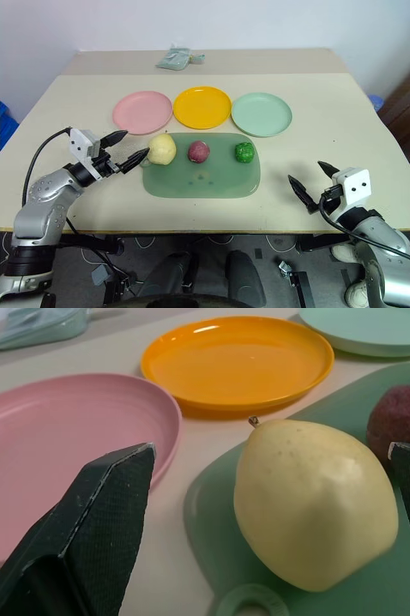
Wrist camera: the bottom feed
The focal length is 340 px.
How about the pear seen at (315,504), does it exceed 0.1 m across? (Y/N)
N
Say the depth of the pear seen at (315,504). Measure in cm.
14 cm
